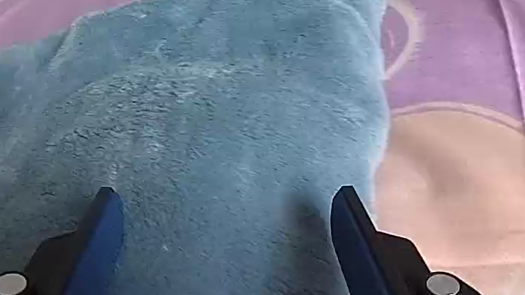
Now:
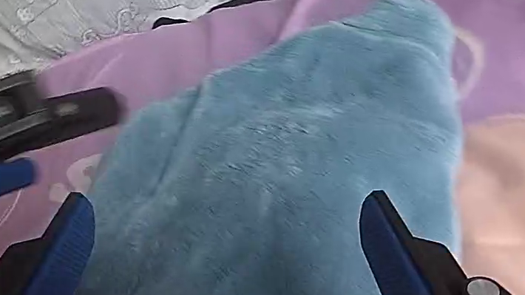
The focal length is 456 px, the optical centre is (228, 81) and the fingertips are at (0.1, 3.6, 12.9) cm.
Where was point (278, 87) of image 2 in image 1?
[158, 38]
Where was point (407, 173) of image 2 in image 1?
[308, 163]
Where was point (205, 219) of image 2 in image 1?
[35, 201]
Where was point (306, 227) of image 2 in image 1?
[156, 222]
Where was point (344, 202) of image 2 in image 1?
[213, 194]
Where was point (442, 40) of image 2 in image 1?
[372, 3]
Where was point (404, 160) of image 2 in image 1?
[306, 146]
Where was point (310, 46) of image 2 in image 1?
out of view
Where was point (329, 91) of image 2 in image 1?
[221, 48]
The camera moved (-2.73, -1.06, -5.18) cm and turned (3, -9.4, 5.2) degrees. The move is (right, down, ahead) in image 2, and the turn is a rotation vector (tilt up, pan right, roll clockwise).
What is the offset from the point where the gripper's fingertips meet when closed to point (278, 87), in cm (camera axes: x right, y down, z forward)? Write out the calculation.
In image 1: (158, 38)
Lens distortion: small
With the camera's turn undone = (158, 38) rotated by (-3, 9.4, -5.2) degrees = (231, 65)
Parallax in x = 231 - 278 = -47 px
Pixels from centre = 231 - 228 = 3 px
Depth = (focal length · move right - pixels from centre · move ahead) / parallax = (456 · (-2.73) - 3 · (-5.18)) / (-47) = (-1244.88 - (-15.54)) / (-47) = -1229.34 / (-47) = 26.2 cm
Right of the camera = (x - centre x) · depth / focal length = (278 - 228) · 26.2 / 456 = 2.9 cm
Down from the camera = (y - centre y) · depth / focal length = (87 - 81) · 26.2 / 456 = 0.3 cm
From the fingertips = (right, down, depth) - fingertips = (2.9, 0.3, 26.2) - (0.1, 3.6, 12.9) = (2.8, -3.3, 13.3) cm
Is that point where the fingertips would close? no
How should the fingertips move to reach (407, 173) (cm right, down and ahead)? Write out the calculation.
In image 1: (308, 163)
Lens distortion: too large to triangulate
Estimated depth ≈ 19.3 cm
Right of the camera ≈ 8.1 cm
Down from the camera ≈ 4.2 cm
From the fingertips = (right, down, depth) - fingertips = (8.1, 4.2, 19.3) - (0.1, 3.6, 12.9) = (8.0, 0.6, 6.4) cm
Is that point where the fingertips would close? no
